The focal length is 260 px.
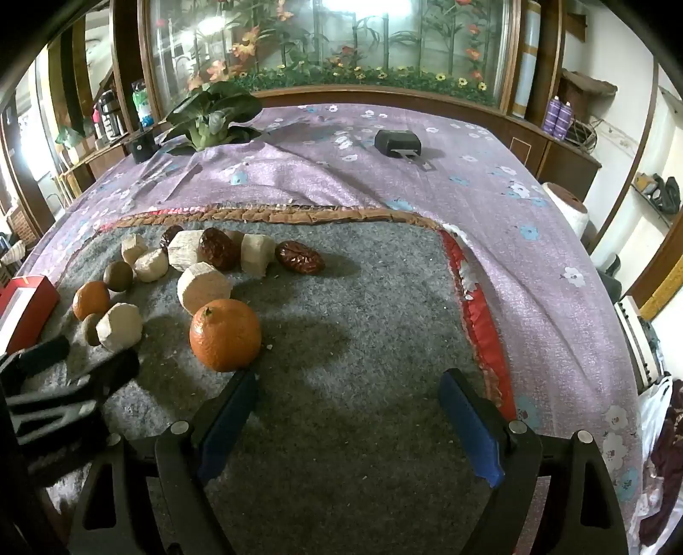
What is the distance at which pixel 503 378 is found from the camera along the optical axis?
0.362 feet

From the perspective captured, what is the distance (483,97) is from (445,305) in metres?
1.342

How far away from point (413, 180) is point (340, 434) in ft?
0.780

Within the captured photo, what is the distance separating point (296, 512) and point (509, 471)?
8.0cm

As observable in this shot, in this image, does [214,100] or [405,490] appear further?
[214,100]

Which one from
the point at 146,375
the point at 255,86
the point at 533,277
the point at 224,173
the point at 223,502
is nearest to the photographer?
the point at 223,502

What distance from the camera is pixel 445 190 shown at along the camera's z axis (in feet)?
0.751

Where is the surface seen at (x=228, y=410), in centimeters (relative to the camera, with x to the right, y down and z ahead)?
(-4.1, 3.8, 8.1)

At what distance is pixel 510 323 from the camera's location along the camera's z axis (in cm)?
13.5

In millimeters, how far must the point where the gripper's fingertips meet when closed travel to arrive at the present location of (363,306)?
37

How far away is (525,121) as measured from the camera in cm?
84.6

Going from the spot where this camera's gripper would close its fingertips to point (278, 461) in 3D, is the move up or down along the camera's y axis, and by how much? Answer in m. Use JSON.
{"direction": "down", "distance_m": 0.030}

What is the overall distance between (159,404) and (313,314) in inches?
3.85

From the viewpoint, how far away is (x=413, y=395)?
110 millimetres

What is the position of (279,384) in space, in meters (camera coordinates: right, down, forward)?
(-0.030, 0.037, 0.115)

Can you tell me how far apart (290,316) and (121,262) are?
0.141 m

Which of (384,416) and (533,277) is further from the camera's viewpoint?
(533,277)

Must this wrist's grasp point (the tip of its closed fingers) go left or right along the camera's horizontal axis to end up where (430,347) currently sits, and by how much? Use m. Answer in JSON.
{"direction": "right", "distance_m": 0.041}

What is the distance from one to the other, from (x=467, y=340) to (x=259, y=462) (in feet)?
0.377

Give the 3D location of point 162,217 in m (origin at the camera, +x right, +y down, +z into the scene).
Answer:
(-0.168, -0.080, 0.192)

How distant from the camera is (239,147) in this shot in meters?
0.288

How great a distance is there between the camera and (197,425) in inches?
2.71

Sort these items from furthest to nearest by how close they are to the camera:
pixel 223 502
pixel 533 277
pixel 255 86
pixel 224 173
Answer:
1. pixel 255 86
2. pixel 224 173
3. pixel 533 277
4. pixel 223 502

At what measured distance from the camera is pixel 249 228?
17.9 centimetres

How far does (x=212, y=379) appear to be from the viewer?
11.5 cm

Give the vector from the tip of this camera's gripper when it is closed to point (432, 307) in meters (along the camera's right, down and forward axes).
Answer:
(0.046, -0.034, 0.008)

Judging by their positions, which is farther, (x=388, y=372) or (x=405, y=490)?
(x=388, y=372)
